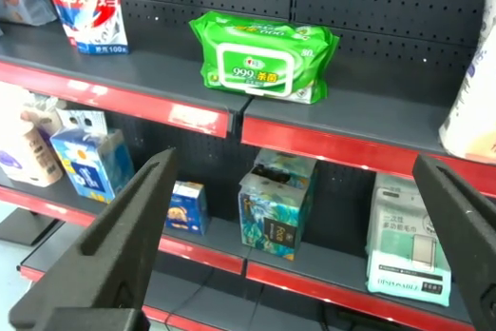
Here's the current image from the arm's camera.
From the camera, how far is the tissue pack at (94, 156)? Roughly 68.0 cm from the viewpoint.
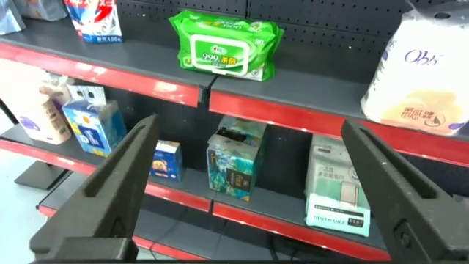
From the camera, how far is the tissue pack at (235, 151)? Roughly 61.2 cm from the viewpoint.
